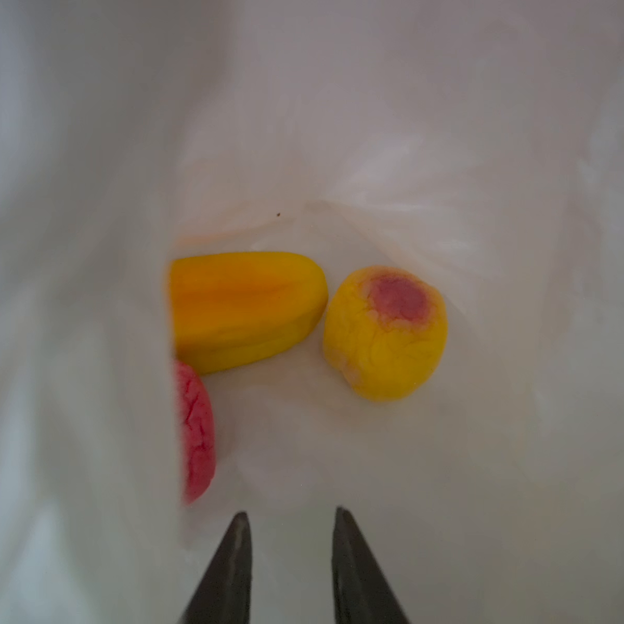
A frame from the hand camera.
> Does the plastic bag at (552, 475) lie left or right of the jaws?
Right
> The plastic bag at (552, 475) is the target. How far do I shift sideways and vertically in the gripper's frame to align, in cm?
14 cm right, 6 cm down
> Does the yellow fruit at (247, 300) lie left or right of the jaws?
Left
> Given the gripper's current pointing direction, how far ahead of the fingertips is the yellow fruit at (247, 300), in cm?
10 cm
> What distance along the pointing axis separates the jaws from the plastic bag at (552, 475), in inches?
3 in
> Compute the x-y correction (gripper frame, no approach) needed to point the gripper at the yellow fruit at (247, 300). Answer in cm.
2 cm left, 2 cm up
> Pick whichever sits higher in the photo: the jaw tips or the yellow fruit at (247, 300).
The yellow fruit at (247, 300)
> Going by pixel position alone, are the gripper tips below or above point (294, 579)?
Above
